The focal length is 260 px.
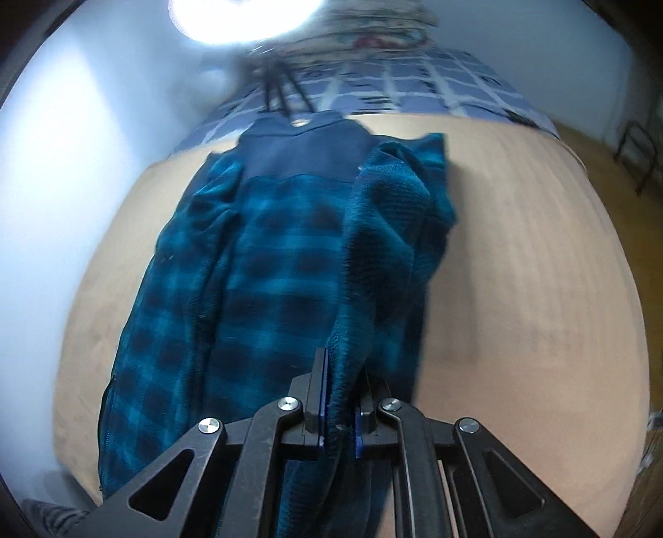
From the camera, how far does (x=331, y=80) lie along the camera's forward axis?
54.4 centimetres

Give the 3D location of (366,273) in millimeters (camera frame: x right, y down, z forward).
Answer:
(13, -3, 101)

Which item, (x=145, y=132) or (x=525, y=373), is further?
(x=145, y=132)

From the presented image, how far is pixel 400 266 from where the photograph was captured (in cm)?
10.5

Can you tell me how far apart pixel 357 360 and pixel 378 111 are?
480 mm

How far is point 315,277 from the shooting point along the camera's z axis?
8.83 inches

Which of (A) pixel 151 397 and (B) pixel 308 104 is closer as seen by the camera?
(A) pixel 151 397

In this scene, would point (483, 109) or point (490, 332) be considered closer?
point (490, 332)

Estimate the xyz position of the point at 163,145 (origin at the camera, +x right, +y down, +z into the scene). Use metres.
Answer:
(-0.451, -0.363, 0.494)

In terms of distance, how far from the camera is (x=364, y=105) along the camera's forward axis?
16.79 inches

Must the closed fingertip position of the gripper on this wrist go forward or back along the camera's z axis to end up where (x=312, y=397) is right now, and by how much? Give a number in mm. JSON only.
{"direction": "back", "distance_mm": 48}

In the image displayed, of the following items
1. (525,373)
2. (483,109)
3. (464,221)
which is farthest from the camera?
(483,109)

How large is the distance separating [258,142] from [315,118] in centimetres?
10.4

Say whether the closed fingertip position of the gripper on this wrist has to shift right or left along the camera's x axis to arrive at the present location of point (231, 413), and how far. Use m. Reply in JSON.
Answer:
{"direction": "left", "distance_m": 0.085}

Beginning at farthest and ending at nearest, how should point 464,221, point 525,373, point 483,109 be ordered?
point 483,109
point 464,221
point 525,373

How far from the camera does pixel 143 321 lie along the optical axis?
0.223 m

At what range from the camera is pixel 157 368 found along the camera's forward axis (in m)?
0.198

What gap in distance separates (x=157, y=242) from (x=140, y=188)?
0.329m

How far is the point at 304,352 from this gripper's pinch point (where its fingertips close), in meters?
0.073

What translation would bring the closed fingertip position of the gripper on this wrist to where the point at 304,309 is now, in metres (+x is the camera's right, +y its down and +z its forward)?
(-0.025, -0.013, 0.083)

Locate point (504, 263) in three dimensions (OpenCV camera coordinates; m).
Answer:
(0.169, -0.018, 0.209)

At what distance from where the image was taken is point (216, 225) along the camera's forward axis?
0.809ft

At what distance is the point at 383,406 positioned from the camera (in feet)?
0.245

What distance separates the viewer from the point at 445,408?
16.2 centimetres

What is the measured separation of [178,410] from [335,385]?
0.185 meters

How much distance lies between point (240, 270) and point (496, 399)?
26.0 centimetres

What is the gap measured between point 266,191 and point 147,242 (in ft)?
0.742
